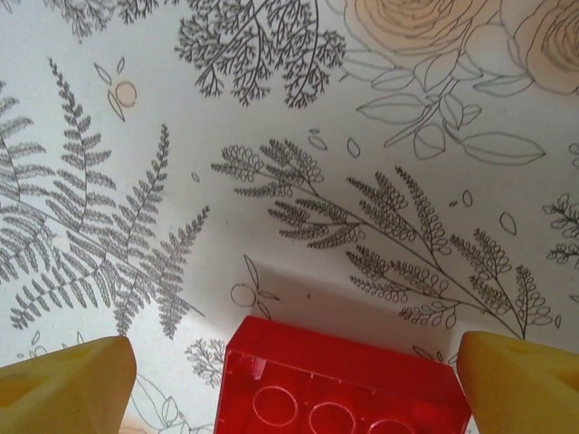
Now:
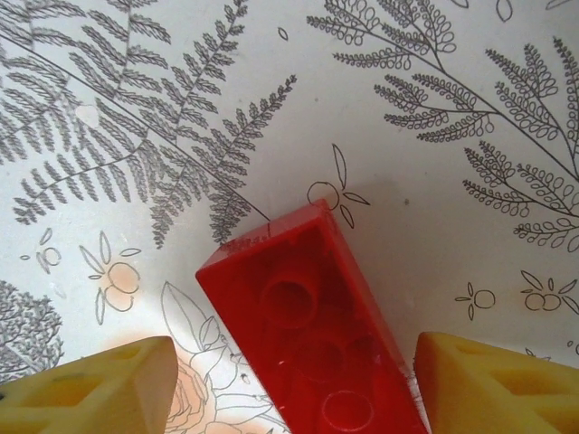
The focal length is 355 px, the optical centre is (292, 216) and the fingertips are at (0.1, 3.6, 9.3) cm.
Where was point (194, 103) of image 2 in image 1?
[138, 231]
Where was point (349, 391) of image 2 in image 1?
out of view
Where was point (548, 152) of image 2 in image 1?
[411, 250]
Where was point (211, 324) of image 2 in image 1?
[170, 403]
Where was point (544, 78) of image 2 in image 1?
[395, 195]
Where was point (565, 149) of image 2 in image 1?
[424, 247]
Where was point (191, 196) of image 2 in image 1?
[143, 301]
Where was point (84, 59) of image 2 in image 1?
[56, 204]
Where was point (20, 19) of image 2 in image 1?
[10, 180]
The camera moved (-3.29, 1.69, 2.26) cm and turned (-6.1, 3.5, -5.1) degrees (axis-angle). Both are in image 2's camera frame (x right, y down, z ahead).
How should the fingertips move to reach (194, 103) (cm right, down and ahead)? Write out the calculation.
Match in image 1: (138, 231)
Lens distortion: small
Without the rotation = (138, 231) rotated by (6.1, -3.5, 5.1) degrees = (112, 178)
Shift in x = 112 - 194 = -82 px
Pixels from centre = 112 - 292 = -180 px
Depth = (focal length × move right - pixels from centre × move ahead) / shift = (355 × (-3.29) - (-180) × 2.26) / (-82) = (-1167.95 - (-406.8)) / (-82) = -761.15 / (-82) = 9.3 cm
Right of the camera = (x - centre x) × depth / focal length = (194 - 292) × 9.3 / 355 = -2.6 cm
Down from the camera = (y - centre y) × depth / focal length = (103 - 216) × 9.3 / 355 = -3.0 cm
Offset = (right, down, depth) - fingertips = (-2.6, -3.0, 9.3) - (0.1, 3.6, 9.3) = (-2.7, -6.6, 0.0) cm
Between the fingers? no
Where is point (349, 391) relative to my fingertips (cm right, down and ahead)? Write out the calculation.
Match in image 1: out of view, so can't triangulate
Depth ≈ 8.1 cm
Right of the camera = (x - centre x) × depth / focal length = (349 - 292) × 8.1 / 355 = 1.3 cm
Down from the camera = (y - centre y) × depth / focal length = (391 - 216) × 8.1 / 355 = 4.0 cm
Offset = (right, down, depth) - fingertips = (1.3, 4.0, 8.1) - (0.1, 3.6, 9.3) = (1.2, 0.4, -1.2) cm
Between the fingers? yes
